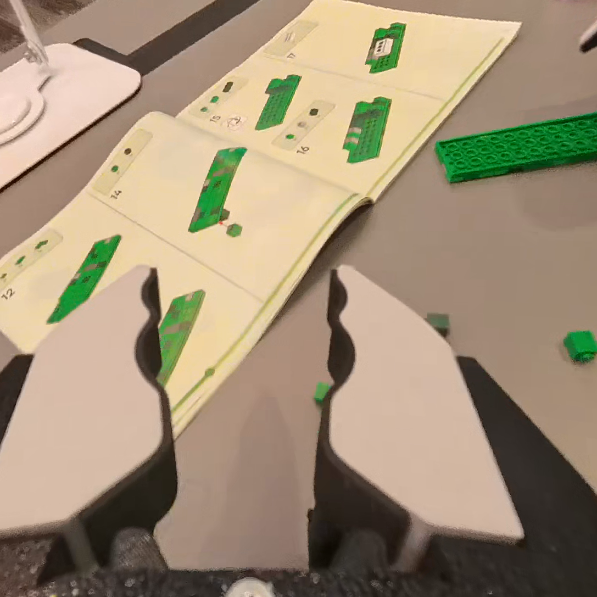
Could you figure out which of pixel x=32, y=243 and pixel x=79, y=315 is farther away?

Pixel x=32, y=243

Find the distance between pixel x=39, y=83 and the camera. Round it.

38cm

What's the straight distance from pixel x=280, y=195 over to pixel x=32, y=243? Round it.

17cm

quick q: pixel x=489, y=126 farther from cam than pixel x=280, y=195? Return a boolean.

True

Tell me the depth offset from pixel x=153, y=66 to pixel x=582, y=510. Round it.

-32cm

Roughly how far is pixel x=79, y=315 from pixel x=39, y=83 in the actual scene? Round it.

40cm

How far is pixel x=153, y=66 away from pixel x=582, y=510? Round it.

44cm

